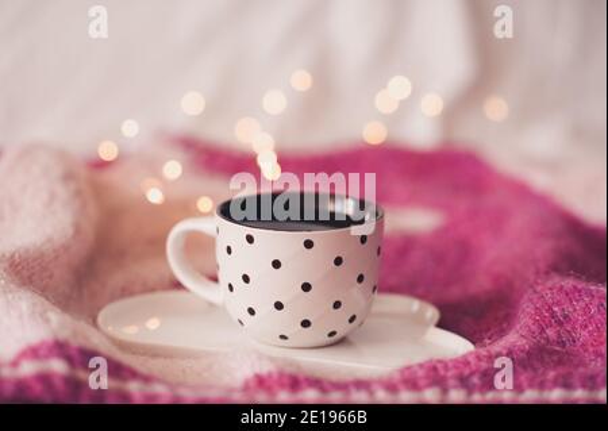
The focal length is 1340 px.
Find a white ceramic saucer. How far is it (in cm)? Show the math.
Position in the image: (216, 334)
Opposite edges: (97, 323), (470, 345)
Apparent span = √((470 - 97)² + (345 - 323)²) = 374 px
Real span ≈ 21.3 cm
Depth = focal length · real span / apparent span = 1340 · 21.3 / 374 = 76.3 cm
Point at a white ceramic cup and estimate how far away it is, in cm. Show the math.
Position in the image: (288, 272)
Opposite edges: (169, 261), (377, 277)
Apparent span = √((377 - 169)² + (277 - 261)²) = 209 px
Real span ≈ 11.3 cm
Depth = focal length · real span / apparent span = 1340 · 11.3 / 209 = 72.4 cm
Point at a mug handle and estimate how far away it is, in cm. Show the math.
Position in the image: (185, 265)
Opposite edges: (183, 220), (207, 300)
Apparent span = √((207 - 183)² + (300 - 220)²) = 84 px
Real span ≈ 4.9 cm
Depth = focal length · real span / apparent span = 1340 · 4.9 / 84 = 78.2 cm
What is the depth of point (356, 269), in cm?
72.8
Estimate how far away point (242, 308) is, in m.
0.735
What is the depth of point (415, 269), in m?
0.896
